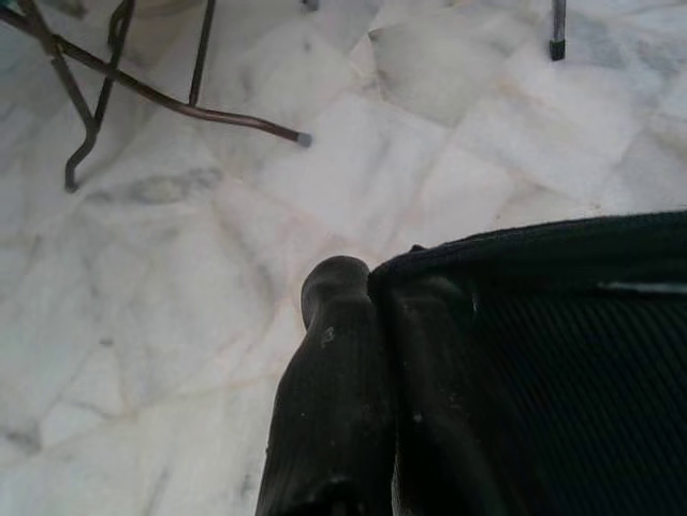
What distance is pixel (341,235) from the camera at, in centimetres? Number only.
80.5
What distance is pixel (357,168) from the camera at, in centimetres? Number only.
84.6
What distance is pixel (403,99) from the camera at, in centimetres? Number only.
87.3
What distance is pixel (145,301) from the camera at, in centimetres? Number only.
87.3
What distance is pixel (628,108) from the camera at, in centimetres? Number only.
75.2
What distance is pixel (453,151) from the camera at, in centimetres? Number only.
80.6
